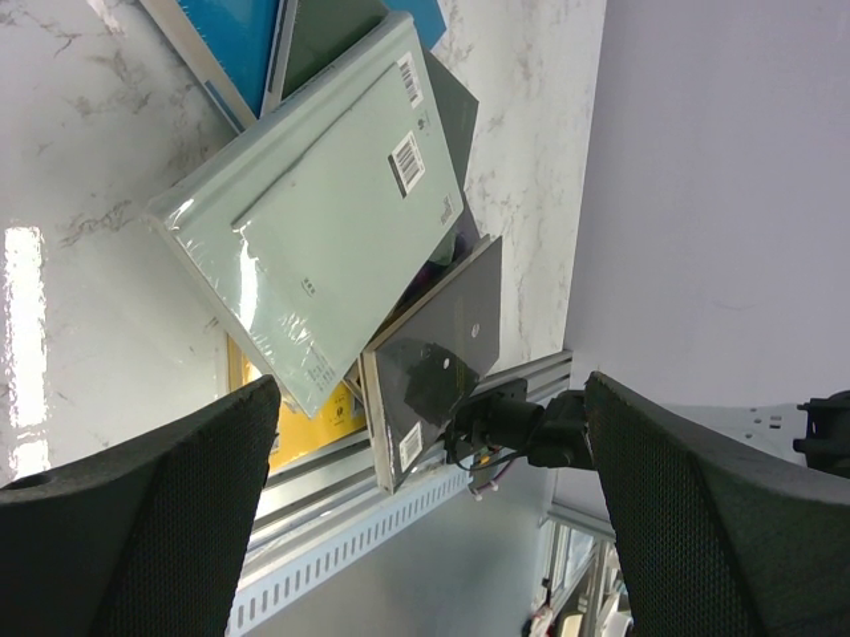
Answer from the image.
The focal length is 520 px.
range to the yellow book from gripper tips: 0.262 m
